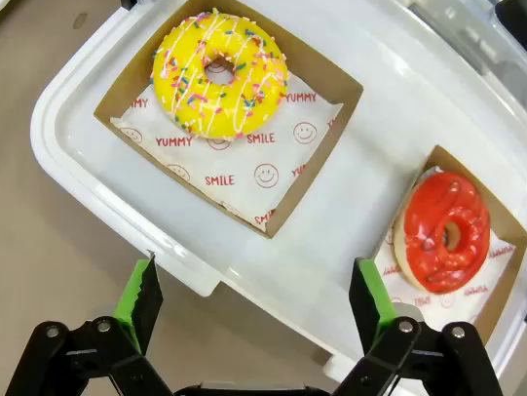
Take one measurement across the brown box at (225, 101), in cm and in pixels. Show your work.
True span ≈ 15.0 cm
Opposite edges: (143, 46), (322, 167)
Span in pixels = √((322 - 143)² + (167 - 46)²) = 216 px
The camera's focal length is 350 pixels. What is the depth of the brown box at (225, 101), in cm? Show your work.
Depth = focal length · true span / span in pixels = 350 · 15.0 / 216 = 24.3 cm
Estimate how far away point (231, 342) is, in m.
0.236
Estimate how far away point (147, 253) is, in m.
0.214
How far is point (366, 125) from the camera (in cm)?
27.0
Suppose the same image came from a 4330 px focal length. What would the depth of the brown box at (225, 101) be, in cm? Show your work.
Depth = focal length · true span / span in pixels = 4330 · 15.0 / 216 = 300.7 cm
